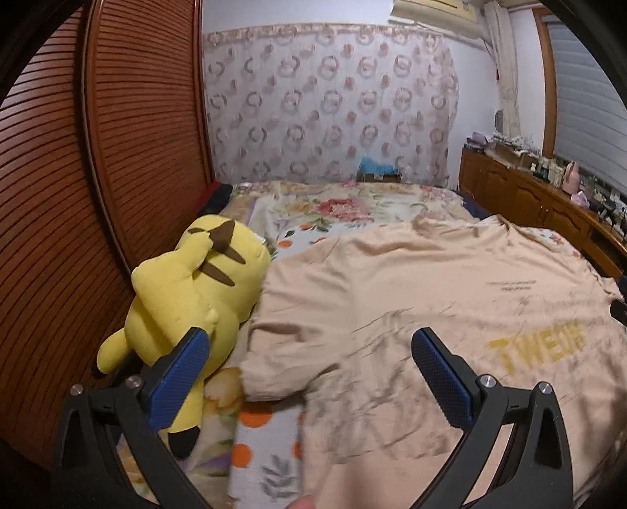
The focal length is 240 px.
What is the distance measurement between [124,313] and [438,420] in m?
0.769

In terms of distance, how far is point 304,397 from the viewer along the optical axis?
0.541 ft

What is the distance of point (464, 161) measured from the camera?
1.859 m

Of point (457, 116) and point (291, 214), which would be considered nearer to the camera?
point (291, 214)

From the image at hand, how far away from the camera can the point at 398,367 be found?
0.603 ft

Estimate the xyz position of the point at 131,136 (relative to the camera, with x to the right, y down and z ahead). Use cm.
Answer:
(-54.0, -37.1, 50.1)

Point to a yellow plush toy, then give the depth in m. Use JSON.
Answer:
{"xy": [192, 290], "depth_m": 0.377}

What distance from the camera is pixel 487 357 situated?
0.174 meters

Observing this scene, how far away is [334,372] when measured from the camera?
17.6 cm

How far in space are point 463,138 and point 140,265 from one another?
2.557 meters

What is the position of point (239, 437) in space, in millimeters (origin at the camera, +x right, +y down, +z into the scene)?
(-53, 132, 137)

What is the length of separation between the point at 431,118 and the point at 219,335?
2.254m

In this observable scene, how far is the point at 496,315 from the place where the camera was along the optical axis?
0.693 feet

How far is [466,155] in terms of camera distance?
1814mm

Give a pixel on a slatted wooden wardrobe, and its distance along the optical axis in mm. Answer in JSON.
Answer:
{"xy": [118, 157], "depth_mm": 464}

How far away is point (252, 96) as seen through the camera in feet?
5.354

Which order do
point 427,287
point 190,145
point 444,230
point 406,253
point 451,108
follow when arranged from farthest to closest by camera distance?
point 451,108 > point 190,145 > point 444,230 > point 406,253 > point 427,287

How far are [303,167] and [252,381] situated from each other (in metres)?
2.059

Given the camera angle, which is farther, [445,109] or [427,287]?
[445,109]
